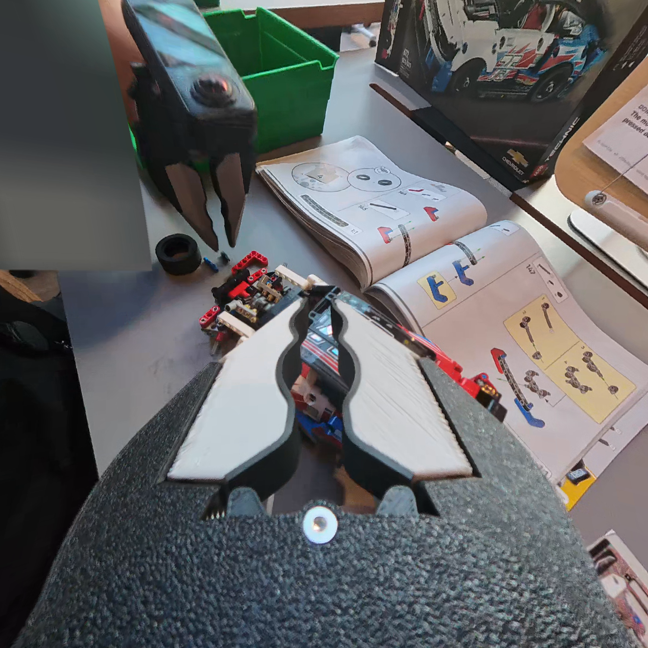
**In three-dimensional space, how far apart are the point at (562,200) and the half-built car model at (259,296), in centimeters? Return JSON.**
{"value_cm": 48.5}

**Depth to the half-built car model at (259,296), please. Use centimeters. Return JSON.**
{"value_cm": 28.8}

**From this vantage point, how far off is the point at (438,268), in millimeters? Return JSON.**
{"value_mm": 318}

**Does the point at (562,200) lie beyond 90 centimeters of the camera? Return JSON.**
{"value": false}

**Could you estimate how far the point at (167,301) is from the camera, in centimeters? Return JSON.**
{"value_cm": 31.5}

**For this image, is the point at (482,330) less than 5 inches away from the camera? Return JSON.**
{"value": false}

